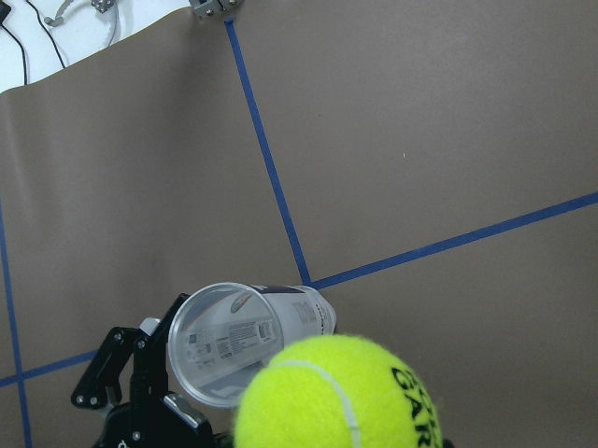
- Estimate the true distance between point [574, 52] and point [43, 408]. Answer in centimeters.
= 73.5
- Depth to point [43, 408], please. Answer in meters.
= 0.546
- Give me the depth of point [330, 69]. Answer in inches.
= 20.0
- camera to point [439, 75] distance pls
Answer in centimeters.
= 47.1
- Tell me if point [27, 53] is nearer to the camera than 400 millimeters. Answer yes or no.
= no
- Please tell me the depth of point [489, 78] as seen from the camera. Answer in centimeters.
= 45.5
